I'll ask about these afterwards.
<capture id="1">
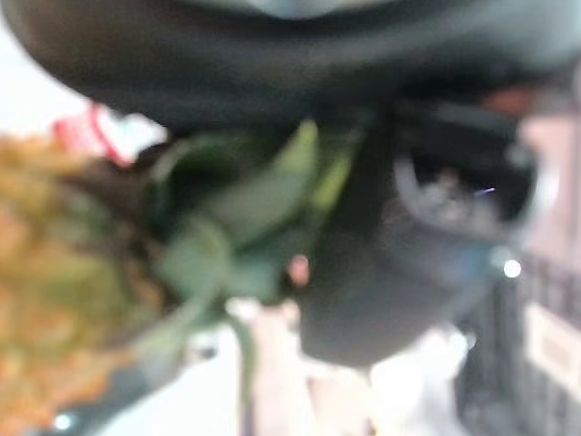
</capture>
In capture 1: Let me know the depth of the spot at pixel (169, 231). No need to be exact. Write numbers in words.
Nine centimetres.
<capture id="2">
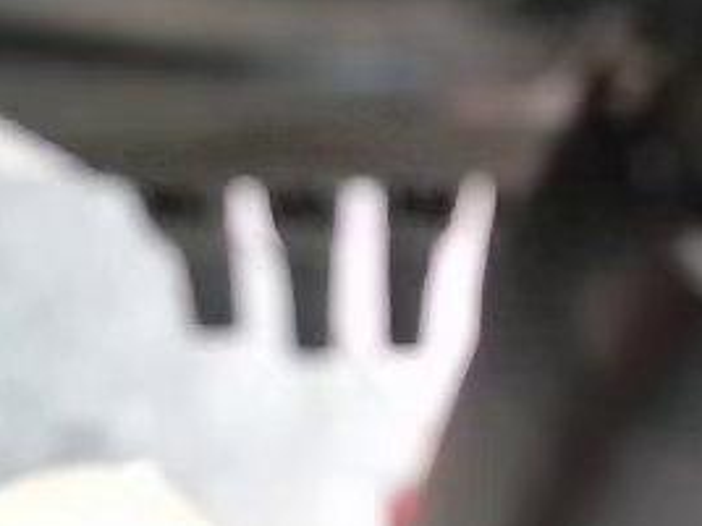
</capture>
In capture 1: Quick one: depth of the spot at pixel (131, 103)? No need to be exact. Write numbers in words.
Six centimetres.
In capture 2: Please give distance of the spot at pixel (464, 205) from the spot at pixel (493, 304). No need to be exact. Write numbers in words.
Eleven centimetres.
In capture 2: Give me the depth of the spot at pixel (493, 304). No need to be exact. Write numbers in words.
Seven centimetres.
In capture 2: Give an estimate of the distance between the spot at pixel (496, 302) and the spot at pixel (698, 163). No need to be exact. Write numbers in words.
Two centimetres.
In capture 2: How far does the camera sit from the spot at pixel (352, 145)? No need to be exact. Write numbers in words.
Six centimetres.
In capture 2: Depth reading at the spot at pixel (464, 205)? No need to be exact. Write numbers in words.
Eighteen centimetres.
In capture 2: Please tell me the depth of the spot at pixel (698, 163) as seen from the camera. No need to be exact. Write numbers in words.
Five centimetres.
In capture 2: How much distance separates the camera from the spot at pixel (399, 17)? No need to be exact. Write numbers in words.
Five centimetres.
